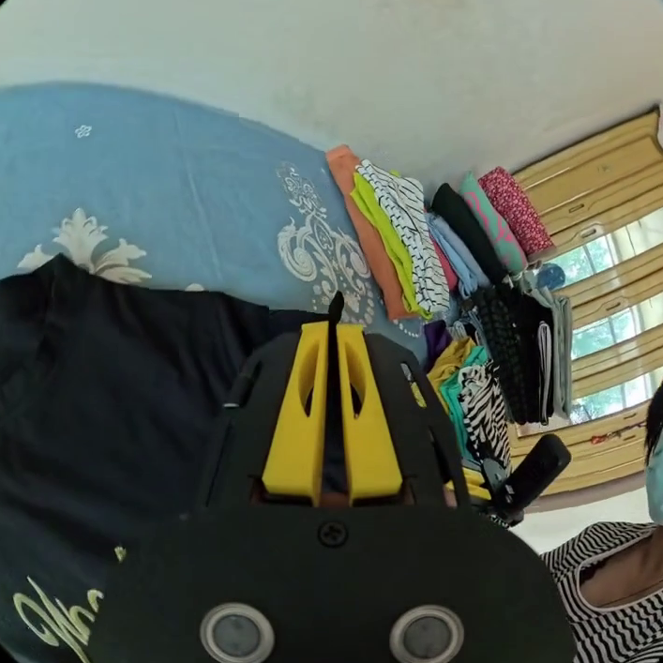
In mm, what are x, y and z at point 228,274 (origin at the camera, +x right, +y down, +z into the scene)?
(-159, -88, 380)

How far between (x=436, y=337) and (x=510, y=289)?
44.6cm

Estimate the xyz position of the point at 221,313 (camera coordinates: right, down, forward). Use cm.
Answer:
(-14.9, -2.4, 33.8)

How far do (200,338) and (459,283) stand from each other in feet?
3.605

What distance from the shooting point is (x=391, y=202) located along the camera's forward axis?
637 millimetres

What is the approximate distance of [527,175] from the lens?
1167 millimetres

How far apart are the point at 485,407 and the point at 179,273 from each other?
687 mm

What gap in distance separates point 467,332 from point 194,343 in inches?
40.34

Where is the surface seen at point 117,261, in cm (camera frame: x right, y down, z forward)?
(-26.8, -8.8, 25.8)

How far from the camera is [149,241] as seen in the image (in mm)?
296

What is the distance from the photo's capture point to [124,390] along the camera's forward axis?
8.80 inches

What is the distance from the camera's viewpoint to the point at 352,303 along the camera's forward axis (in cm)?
59.2

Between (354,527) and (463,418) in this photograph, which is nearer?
(354,527)

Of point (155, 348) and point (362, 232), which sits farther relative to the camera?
point (362, 232)

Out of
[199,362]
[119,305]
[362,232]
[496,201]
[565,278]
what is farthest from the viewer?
[565,278]

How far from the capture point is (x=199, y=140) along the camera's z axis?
1.320 feet

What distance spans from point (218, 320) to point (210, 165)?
318mm

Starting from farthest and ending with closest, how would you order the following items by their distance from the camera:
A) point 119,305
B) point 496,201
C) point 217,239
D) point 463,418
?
point 496,201 > point 463,418 > point 217,239 > point 119,305

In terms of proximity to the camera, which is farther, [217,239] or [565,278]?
[565,278]

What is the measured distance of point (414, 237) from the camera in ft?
2.113

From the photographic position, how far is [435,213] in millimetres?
1123

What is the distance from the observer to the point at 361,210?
652 mm

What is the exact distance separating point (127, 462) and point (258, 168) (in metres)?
0.584
